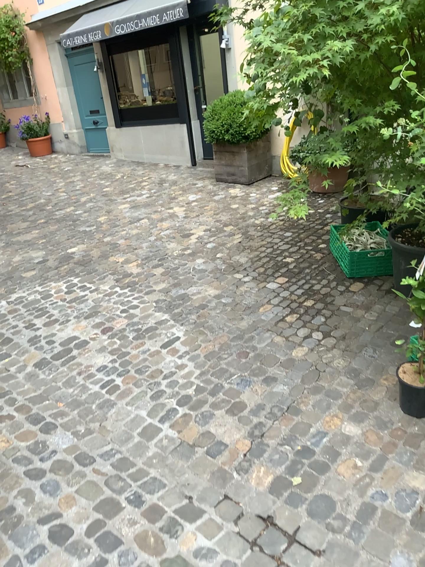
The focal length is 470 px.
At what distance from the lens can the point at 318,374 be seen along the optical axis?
8.31 feet

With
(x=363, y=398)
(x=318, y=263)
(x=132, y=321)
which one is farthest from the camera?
(x=318, y=263)

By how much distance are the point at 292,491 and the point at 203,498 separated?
0.35m

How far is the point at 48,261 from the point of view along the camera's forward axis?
4449mm

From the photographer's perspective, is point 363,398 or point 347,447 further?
point 363,398

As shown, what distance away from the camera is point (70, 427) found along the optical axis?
7.62 ft

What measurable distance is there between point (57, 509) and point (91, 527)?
18 centimetres

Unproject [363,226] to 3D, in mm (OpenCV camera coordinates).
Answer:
(1234, -418, 3848)

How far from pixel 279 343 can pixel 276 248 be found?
1532 mm

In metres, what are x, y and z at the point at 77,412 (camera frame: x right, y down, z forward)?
(-0.69, 0.69, 2.43)

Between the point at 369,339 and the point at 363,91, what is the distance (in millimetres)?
1375

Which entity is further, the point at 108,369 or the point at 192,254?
the point at 192,254

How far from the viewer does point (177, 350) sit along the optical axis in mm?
2871

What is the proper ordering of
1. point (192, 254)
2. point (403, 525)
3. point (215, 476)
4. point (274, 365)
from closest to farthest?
point (403, 525), point (215, 476), point (274, 365), point (192, 254)

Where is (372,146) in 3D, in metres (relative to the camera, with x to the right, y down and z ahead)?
(0.85, -0.70, 2.51)

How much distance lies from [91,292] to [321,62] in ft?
8.26

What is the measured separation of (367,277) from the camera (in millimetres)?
3477

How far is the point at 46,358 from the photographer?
292 cm

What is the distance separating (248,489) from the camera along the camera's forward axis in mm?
1908

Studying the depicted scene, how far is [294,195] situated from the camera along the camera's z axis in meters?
2.13

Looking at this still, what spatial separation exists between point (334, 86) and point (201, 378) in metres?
1.67

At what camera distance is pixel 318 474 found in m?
1.94

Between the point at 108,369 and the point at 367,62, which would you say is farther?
the point at 108,369
